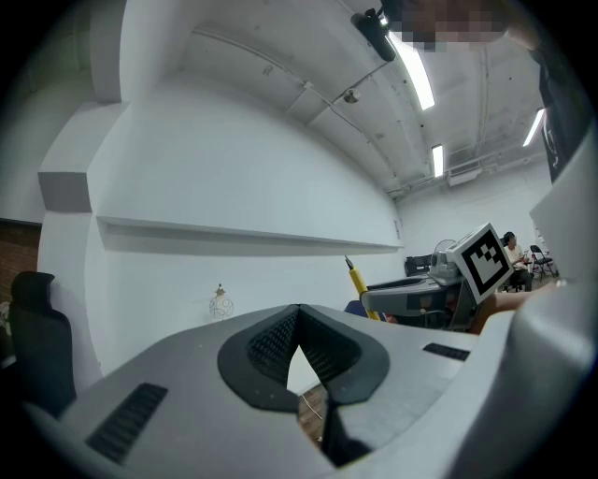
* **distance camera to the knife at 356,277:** 19 cm.
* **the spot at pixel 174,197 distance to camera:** 58 cm.
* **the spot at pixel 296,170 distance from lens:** 121 cm.
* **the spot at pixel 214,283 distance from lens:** 76 cm.
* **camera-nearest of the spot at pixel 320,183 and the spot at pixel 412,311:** The spot at pixel 412,311.
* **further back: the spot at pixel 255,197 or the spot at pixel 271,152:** The spot at pixel 271,152.
